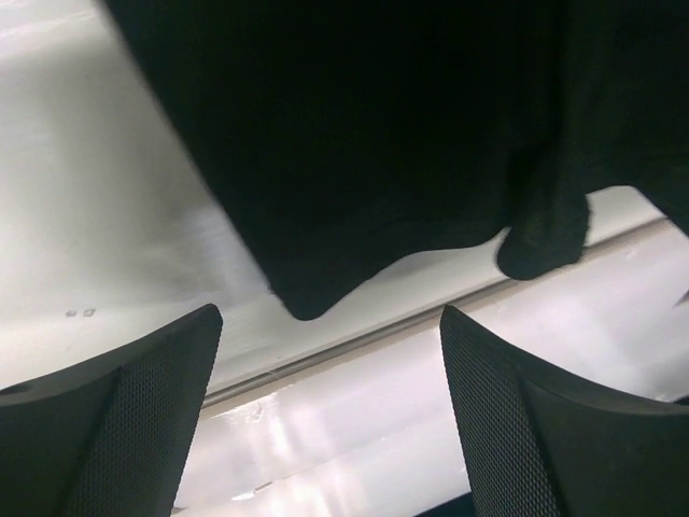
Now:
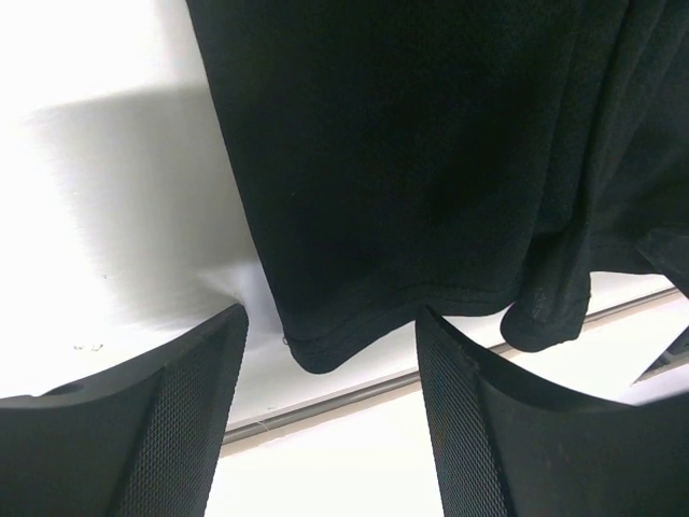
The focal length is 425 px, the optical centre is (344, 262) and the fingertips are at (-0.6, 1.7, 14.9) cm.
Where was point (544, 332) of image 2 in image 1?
[539, 257]
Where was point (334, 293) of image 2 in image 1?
[313, 238]
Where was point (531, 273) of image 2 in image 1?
[516, 196]
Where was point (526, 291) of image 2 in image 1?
[516, 215]
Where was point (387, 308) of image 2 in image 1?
[368, 249]
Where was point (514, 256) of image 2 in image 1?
[495, 178]
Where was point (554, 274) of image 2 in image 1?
[542, 193]
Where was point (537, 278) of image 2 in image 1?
[525, 200]
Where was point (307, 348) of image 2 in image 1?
[295, 296]
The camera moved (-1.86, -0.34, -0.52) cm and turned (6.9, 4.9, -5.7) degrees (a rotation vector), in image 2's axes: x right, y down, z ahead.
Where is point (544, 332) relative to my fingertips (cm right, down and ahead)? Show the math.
Same point in image 1: (539, 257)
Lens distortion: small
With the camera's turn undone = (539, 257) rotated by (-6.9, -4.9, 5.7) degrees = (495, 325)
Parallax in x = 495 - 544 = -49 px
Pixels from centre = 495 - 344 = 151 px
Depth = (focal length × move right - pixels from centre × move ahead) / parallax = (425 × (-1.86) - 151 × (-0.52)) / (-49) = (-790.5 - (-78.52)) / (-49) = -711.98 / (-49) = 14.5 cm
Right of the camera = (x - centre x) × depth / focal length = (544 - 344) × 14.5 / 425 = 6.8 cm
Down from the camera = (y - centre y) × depth / focal length = (332 - 262) × 14.5 / 425 = 2.4 cm
From the fingertips = (right, down, depth) - fingertips = (6.8, 2.4, 14.5) - (-0.6, 1.7, 14.9) = (7.4, 0.7, -0.4) cm
If I closed now, would that point be between the fingertips? no
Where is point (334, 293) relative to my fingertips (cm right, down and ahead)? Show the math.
Same point in image 1: (313, 238)
Lens distortion: small
With the camera's turn undone = (313, 238) rotated by (-6.9, -4.9, 5.7) degrees = (276, 284)
Parallax in x = 276 - 334 = -58 px
Pixels from centre = 276 - 344 = -68 px
Depth = (focal length × move right - pixels from centre × move ahead) / parallax = (425 × (-1.86) - (-68) × (-0.52)) / (-58) = (-790.5 - 35.36) / (-58) = -825.86 / (-58) = 14.2 cm
Right of the camera = (x - centre x) × depth / focal length = (334 - 344) × 14.2 / 425 = -0.3 cm
Down from the camera = (y - centre y) × depth / focal length = (293 - 262) × 14.2 / 425 = 1.0 cm
From the fingertips = (right, down, depth) - fingertips = (-0.3, 1.0, 14.2) - (-0.6, 1.7, 14.9) = (0.3, -0.7, -0.7) cm
If I closed now, would that point be between the fingertips? yes
